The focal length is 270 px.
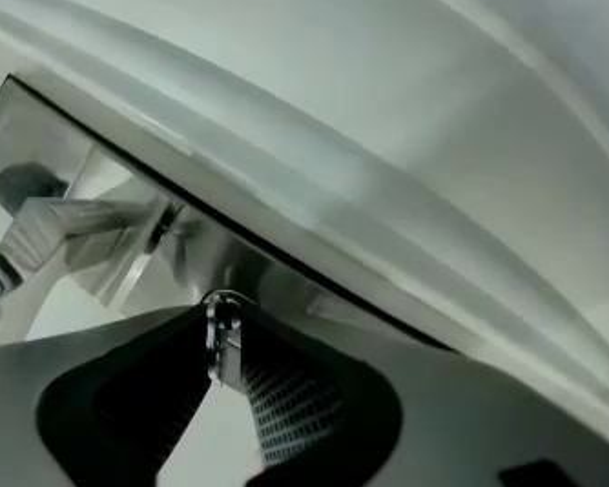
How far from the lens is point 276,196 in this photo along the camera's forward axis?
10.5cm

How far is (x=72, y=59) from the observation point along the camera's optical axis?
0.076 metres

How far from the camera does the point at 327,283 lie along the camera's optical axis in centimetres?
13.8

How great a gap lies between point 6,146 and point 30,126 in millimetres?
23

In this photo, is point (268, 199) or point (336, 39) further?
point (268, 199)

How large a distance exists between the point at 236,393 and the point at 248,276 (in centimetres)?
7.0

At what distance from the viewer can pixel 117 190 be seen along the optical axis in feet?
0.343

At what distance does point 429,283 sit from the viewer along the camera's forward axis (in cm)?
12.0

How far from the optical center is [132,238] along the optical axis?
11.1 centimetres

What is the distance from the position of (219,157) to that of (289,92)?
0.036 metres

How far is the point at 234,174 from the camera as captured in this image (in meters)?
0.101

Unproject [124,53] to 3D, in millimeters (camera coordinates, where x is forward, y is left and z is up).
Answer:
(79, 72, 78)

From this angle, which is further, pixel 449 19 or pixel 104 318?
pixel 104 318

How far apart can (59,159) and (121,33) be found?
78 millimetres

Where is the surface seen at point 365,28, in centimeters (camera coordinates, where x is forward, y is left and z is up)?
(8.3, -2.7, 7.5)

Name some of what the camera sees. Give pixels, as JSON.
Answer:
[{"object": "key", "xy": [221, 336]}]

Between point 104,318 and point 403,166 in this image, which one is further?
point 104,318

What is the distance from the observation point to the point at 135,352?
0.222 feet
